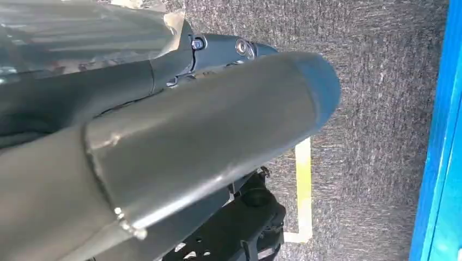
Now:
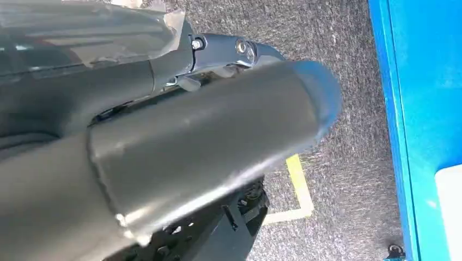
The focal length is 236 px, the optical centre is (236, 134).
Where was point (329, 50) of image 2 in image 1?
[373, 87]
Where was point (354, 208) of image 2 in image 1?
[352, 247]
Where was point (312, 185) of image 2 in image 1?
[316, 214]
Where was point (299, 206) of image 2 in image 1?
[297, 231]
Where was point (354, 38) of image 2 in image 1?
[403, 81]
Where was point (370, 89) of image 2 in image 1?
[403, 136]
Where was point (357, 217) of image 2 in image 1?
[353, 256]
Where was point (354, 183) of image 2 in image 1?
[360, 223]
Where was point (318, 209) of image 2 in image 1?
[316, 238]
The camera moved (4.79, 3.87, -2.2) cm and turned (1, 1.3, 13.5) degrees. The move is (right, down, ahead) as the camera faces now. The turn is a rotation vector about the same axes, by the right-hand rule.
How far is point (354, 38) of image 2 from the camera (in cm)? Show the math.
Same point in image 1: (403, 81)
Lens distortion: small
Without the rotation = (403, 81) rotated by (-1, -1.3, -13.5) degrees = (378, 50)
Disparity in x = 378 − 354 = 24 px
Pixels from centre = 378 − 236 = 142 px
Depth = (focal length × move right − pixels from centre × move ahead) ÷ disparity = (236 × 4.79 − 142 × (-2.2)) ÷ 24 = (1130.44 − (-312.4)) ÷ 24 = 1442.84 ÷ 24 = 60.1 cm
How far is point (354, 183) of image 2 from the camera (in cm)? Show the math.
Same point in image 1: (360, 223)
Lens distortion: small
Without the rotation = (360, 223) rotated by (-1, -1.3, -13.5) degrees = (372, 196)
Disparity in x = 372 − 354 = 18 px
Pixels from centre = 372 − 236 = 136 px
Depth = (focal length × move right − pixels from centre × move ahead) ÷ disparity = (236 × 4.79 − 136 × (-2.2)) ÷ 18 = (1130.44 − (-299.2)) ÷ 18 = 1429.64 ÷ 18 = 79.4 cm
